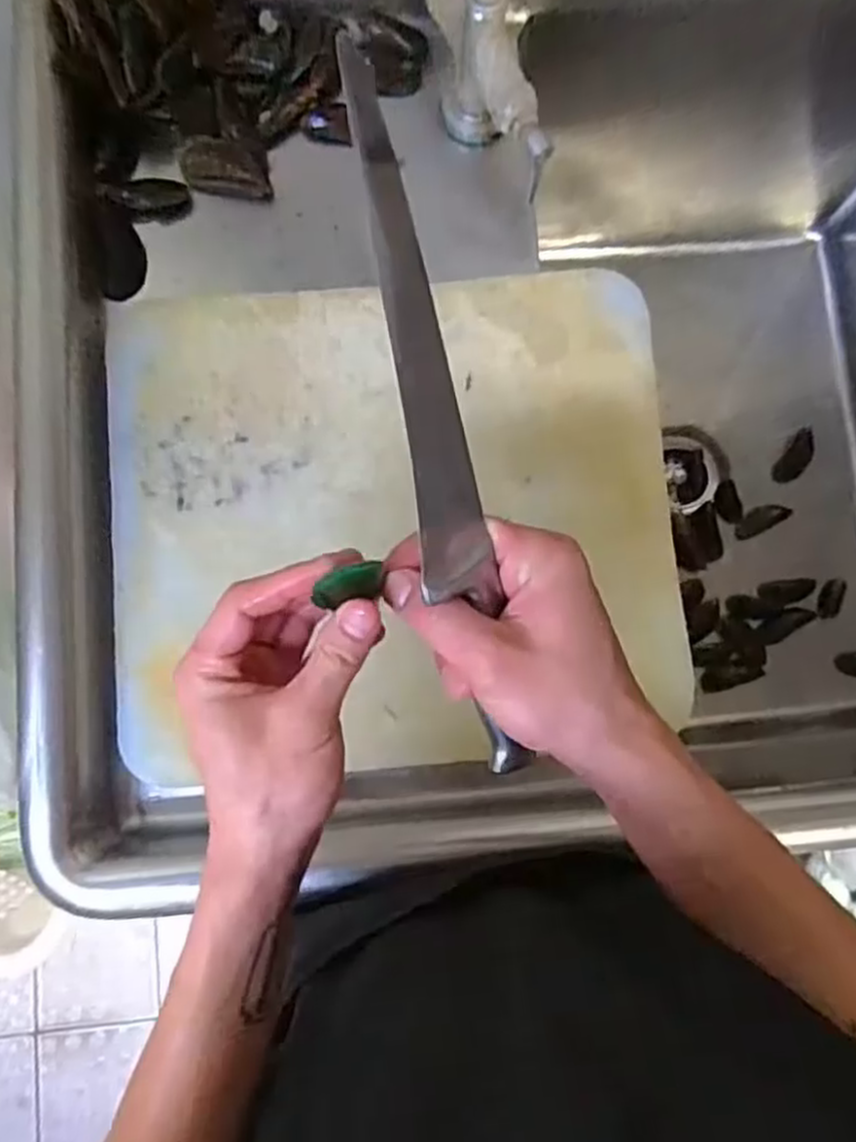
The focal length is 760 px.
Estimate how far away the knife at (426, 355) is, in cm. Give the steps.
Edge pixels: (337, 32), (501, 772)
True size across the view: about 30.9 cm
Apparent size = sqrt((501 - 337)^2 + (772 - 32)^2) = 758 px
Distance from the camera = focal length * true size / apparent size = 760 * 30.9 / 758 = 31.0 cm
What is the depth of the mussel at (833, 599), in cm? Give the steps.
Edge pixels: (836, 578), (824, 620)
True size across the view: about 5.2 cm
Apparent size = sqrt((836 - 824)^2 + (620 - 578)^2) = 44 px
Distance from the camera = focal length * true size / apparent size = 760 * 5.2 / 44 = 89.8 cm
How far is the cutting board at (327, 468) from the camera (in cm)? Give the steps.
Edge pixels: (111, 542), (672, 542)
True size across the view: about 40.0 cm
Apparent size = 672 - 111 = 561 px
Distance from the camera = focal length * true size / apparent size = 760 * 40.0 / 561 = 54.2 cm
